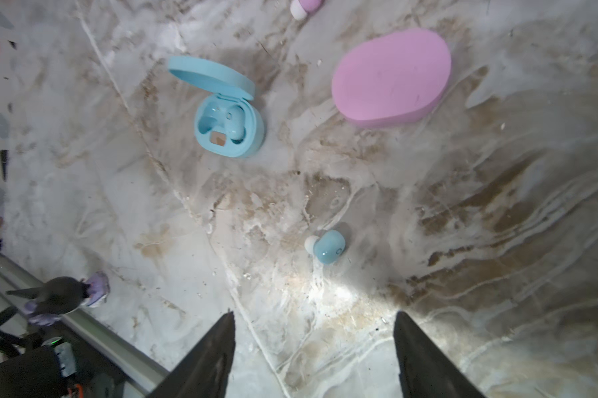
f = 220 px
Which side of the pink case at (x=391, y=75) is the blue charging case at (x=225, y=98) on in the image, left or right? Answer: left
Camera-relative depth: does the blue charging case at (x=225, y=98) move closer or farther to get to the pink case at (x=391, y=75)? Answer: closer
